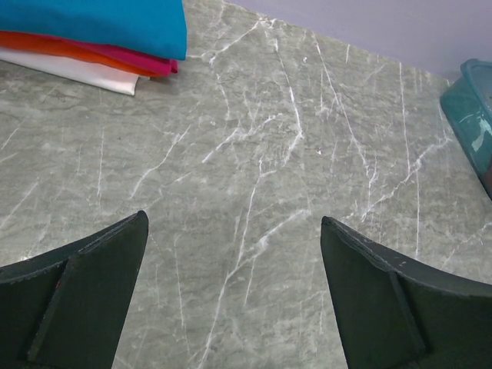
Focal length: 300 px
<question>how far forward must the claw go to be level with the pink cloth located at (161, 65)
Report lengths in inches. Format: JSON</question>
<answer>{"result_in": 10.8}</answer>
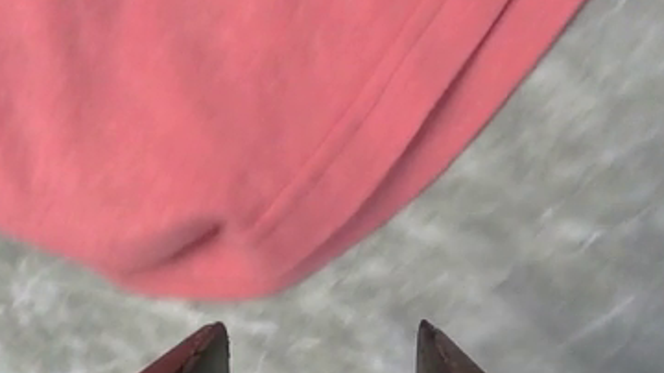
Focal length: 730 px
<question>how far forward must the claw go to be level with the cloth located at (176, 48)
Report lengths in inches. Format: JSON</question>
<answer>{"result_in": 4.1}</answer>
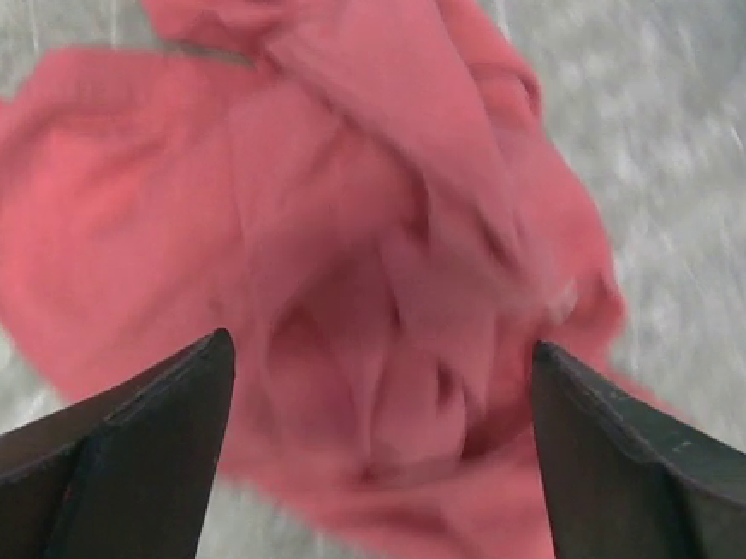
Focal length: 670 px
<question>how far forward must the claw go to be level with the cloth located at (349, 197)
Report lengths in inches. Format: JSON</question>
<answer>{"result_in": 3.2}</answer>
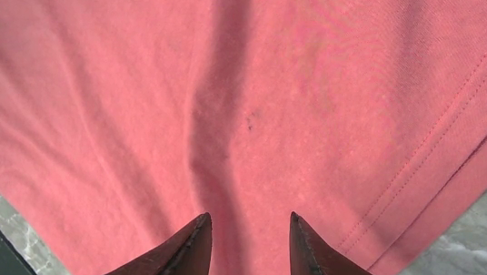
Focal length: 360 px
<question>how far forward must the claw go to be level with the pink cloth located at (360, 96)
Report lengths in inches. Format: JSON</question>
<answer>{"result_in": 2.6}</answer>
